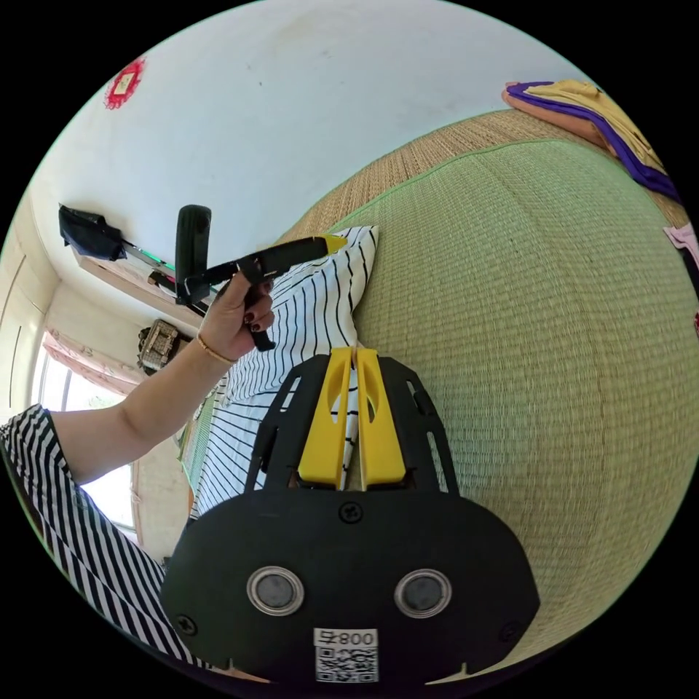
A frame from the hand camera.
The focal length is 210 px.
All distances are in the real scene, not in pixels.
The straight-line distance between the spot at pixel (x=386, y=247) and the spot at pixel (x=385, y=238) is 2.2 cm.
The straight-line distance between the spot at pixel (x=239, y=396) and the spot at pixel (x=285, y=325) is 19.3 cm.
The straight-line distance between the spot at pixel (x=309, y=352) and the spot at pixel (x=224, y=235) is 85.8 cm.
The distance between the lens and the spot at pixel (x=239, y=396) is 39.6 cm.
